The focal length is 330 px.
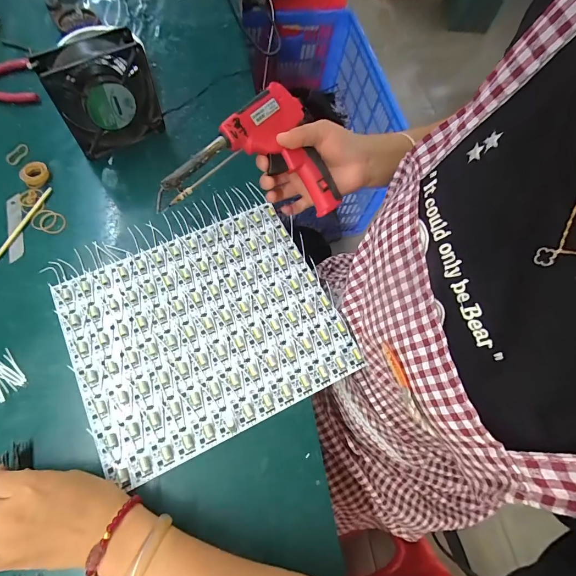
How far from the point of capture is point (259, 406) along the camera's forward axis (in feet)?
1.11

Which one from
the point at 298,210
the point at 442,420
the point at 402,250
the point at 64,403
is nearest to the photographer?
the point at 442,420

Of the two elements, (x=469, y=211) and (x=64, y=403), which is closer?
(x=469, y=211)

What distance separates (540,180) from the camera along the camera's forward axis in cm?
20.1

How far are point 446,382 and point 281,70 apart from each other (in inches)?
51.08

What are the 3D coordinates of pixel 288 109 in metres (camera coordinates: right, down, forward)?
(-0.002, -0.195, 0.369)

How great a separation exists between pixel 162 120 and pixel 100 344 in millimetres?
323

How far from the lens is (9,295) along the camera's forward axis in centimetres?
36.1

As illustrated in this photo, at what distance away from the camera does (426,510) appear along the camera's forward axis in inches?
16.67

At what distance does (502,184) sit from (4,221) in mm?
531

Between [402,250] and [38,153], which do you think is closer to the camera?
[402,250]

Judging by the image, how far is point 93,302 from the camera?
36.4 cm

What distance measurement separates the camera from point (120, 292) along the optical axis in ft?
1.22

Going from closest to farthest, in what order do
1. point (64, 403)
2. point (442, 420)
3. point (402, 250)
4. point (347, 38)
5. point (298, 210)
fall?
point (442, 420), point (402, 250), point (64, 403), point (298, 210), point (347, 38)

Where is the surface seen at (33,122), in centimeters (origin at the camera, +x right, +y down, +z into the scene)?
(-37.8, -24.4, 46.2)

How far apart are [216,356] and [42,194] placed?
32.6 cm

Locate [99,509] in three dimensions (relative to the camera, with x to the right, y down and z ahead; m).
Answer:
(-0.157, 0.184, 0.251)

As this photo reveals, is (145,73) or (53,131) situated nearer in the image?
(145,73)

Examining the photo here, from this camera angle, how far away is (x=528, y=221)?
20.1cm

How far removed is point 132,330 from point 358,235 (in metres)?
1.07

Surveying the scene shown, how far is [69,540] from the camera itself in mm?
234

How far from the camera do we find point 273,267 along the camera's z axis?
0.41 meters

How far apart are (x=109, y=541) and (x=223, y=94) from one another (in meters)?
0.58
